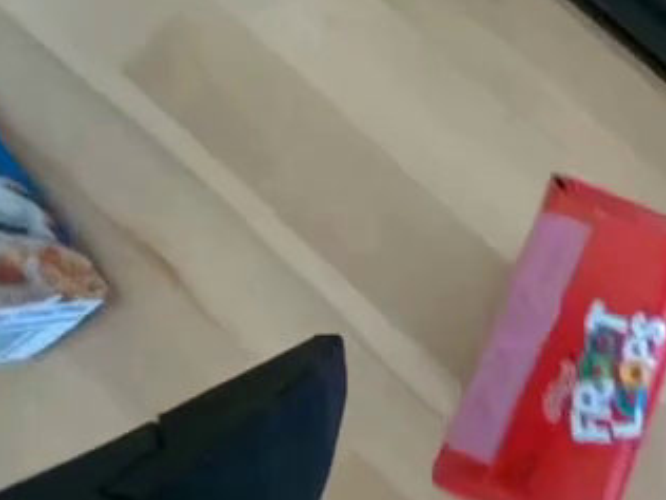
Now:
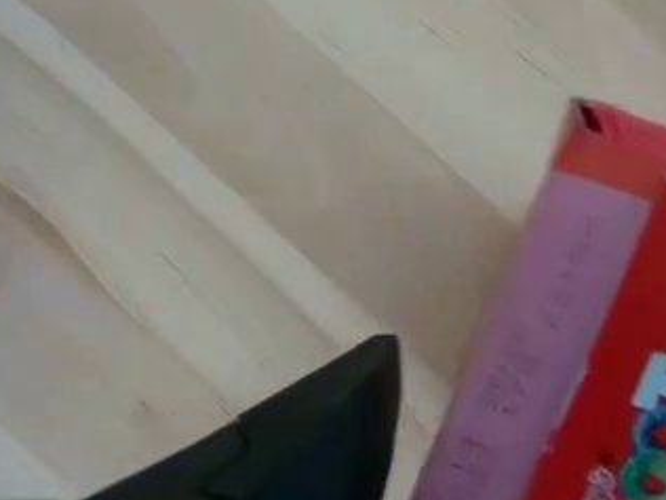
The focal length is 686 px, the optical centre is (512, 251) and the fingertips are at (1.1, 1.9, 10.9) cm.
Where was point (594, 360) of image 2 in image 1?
[563, 307]
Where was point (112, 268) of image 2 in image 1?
[212, 295]
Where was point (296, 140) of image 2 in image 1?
[350, 202]
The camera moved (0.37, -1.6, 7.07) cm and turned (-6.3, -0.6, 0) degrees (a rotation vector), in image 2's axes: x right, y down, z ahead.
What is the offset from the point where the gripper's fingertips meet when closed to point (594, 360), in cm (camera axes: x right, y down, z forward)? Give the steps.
Match in image 1: (563, 307)
Lens distortion: small
Without the rotation = (563, 307) rotated by (6.3, 0.6, 0) degrees = (570, 231)
Shift in y = 231 - 360 = -129 px
Pixels from centre = 231 - 251 = -20 px
Depth = (focal length * move down - pixels from centre * move ahead) / shift = (686 * (-1.6) - (-20) * 7.07) / (-129) = (-1097.6 - (-141.4)) / (-129) = -956.2 / (-129) = 7.4 cm
Right of the camera = (x - centre x) * depth / focal length = (594 - 512) * 7.4 / 686 = 0.9 cm
Down from the camera = (y - centre y) * depth / focal length = (360 - 251) * 7.4 / 686 = 1.2 cm
From the fingertips = (right, down, depth) - fingertips = (0.9, 1.2, 7.4) - (1.1, 1.9, 10.9) = (-0.2, -0.7, -3.5) cm
If I closed now, would that point be between the fingertips? no
